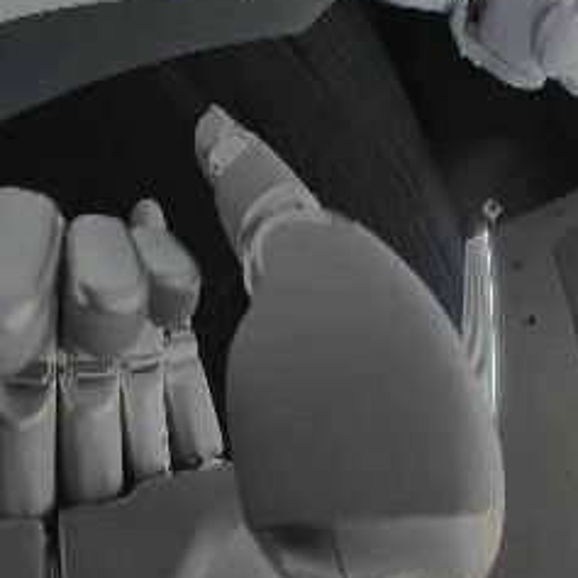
Can you tell if the spot at (437, 235) is closer to the camera than the spot at (49, 20)?
no

Can you tell if the spot at (293, 59) is closer to the camera than the spot at (376, 157)?
yes

What depth would a depth sensor at the camera report for the spot at (488, 281)?
Approximately 2.38 metres.

What is the depth value of the spot at (413, 125)?
I'd say 2.44 metres.

Length of the straight line joining the spot at (488, 281) and the spot at (437, 235)?
The distance is about 0.58 metres.

Give the depth of the spot at (432, 47) relative to the camera.
That's 2.34 metres.

If you measured straight from the spot at (49, 20) to the spot at (413, 125) with a ruler, what would you get?
About 2.70 metres.

